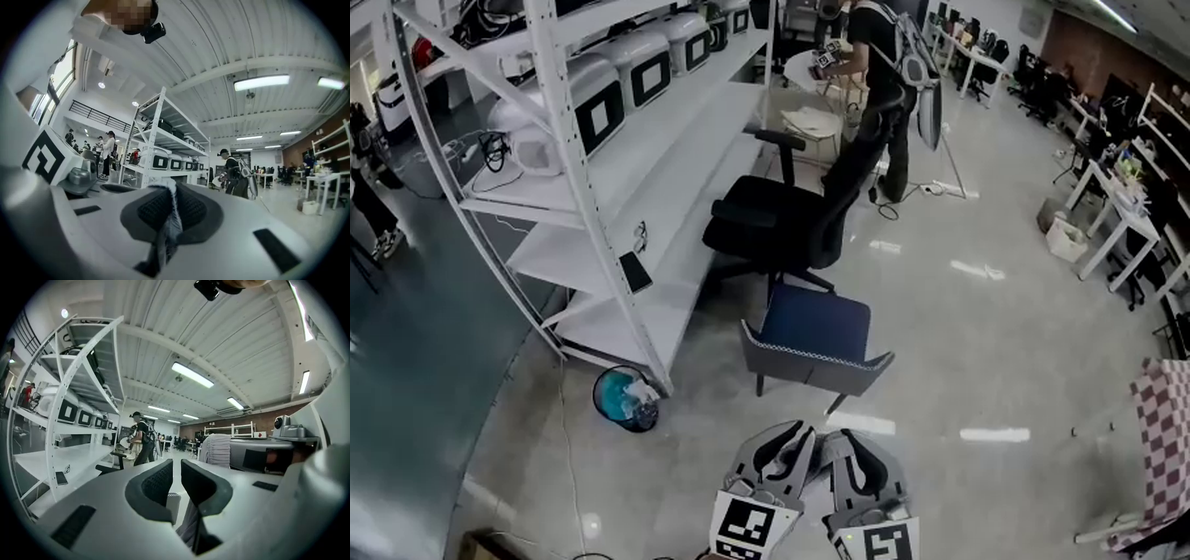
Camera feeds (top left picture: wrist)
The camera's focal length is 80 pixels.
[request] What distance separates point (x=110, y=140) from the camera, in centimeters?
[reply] about 219.0 centimeters
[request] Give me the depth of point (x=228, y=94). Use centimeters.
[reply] about 175.0 centimeters
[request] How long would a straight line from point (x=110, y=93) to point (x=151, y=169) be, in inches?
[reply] about 251.7 inches
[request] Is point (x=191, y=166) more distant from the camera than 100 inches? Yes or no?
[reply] no
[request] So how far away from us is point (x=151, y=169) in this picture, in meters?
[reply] about 0.855 meters
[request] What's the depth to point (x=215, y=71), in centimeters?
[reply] about 118.6 centimeters
